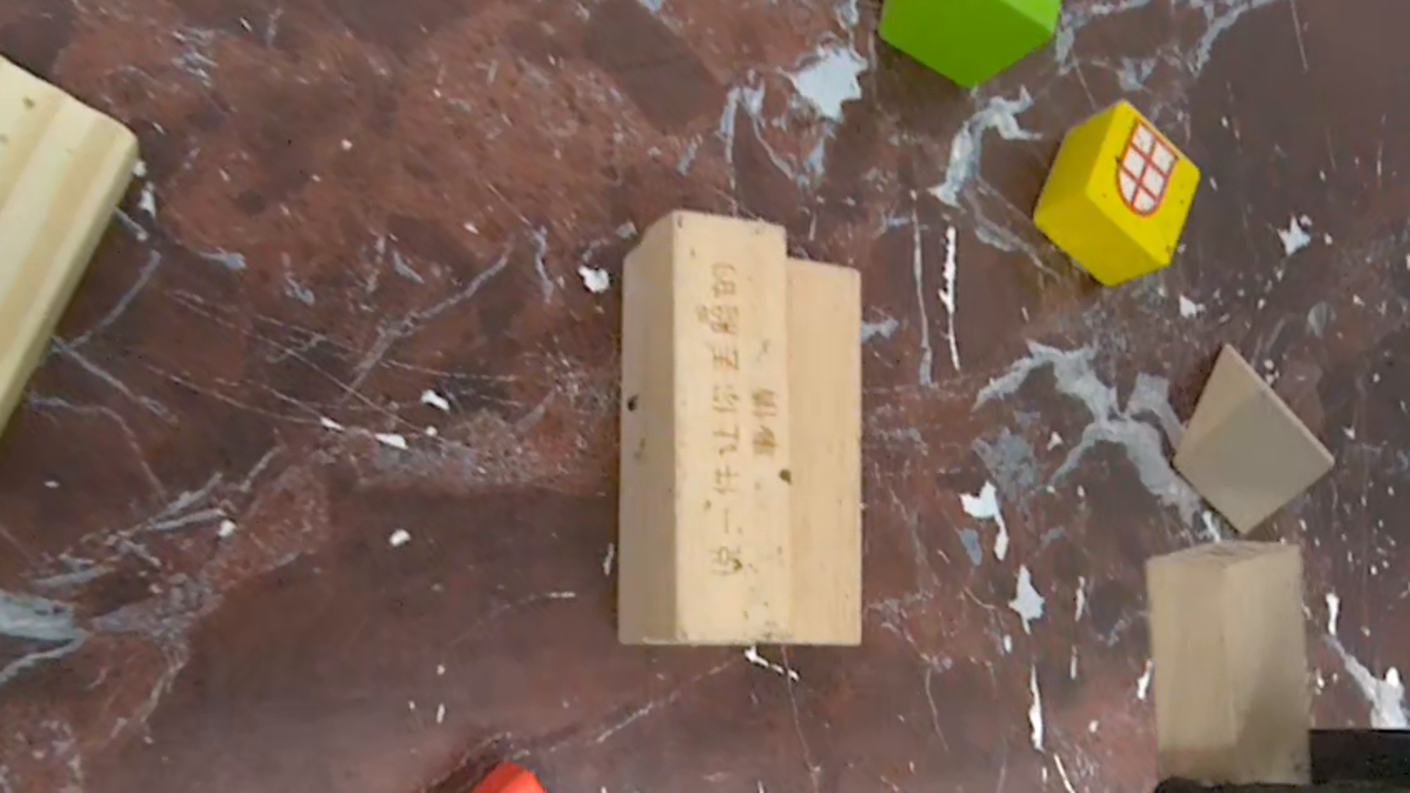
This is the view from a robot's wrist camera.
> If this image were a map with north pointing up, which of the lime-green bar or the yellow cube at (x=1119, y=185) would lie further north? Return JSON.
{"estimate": "the lime-green bar"}
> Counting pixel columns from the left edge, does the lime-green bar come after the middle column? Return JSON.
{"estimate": "yes"}
